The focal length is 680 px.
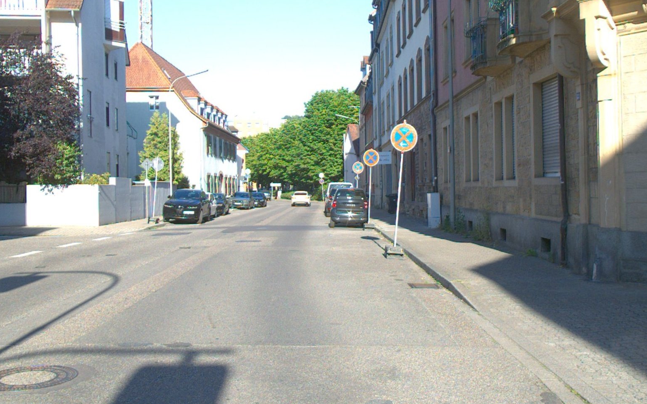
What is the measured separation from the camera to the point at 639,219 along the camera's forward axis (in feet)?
32.6

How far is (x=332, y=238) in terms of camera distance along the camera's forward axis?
822 inches

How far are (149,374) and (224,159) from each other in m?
62.0

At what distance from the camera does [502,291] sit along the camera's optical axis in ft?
33.2

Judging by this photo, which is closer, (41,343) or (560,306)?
(41,343)

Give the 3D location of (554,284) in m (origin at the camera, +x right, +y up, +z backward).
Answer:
(3.55, -1.21, -10.43)

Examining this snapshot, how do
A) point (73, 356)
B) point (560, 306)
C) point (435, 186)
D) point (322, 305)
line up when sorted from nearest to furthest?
point (73, 356) → point (560, 306) → point (322, 305) → point (435, 186)

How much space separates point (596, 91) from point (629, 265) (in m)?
2.57

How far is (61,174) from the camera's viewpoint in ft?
89.6

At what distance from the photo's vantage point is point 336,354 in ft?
22.7

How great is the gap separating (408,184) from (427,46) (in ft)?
28.1

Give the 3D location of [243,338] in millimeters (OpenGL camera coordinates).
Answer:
(-918, -1488, -7764)

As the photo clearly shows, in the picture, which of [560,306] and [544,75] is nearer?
[560,306]

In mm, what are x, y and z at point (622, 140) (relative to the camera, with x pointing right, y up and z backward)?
(4437, 866, -10047)

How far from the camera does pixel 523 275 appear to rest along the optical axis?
1143 cm

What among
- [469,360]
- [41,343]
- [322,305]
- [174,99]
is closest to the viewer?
[469,360]

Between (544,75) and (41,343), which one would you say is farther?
(544,75)

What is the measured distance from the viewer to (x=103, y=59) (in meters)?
37.2

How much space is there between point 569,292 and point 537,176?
4455mm

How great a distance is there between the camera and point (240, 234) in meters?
23.2

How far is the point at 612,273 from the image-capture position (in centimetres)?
1013

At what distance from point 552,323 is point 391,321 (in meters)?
1.93

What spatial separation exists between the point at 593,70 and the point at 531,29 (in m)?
2.43
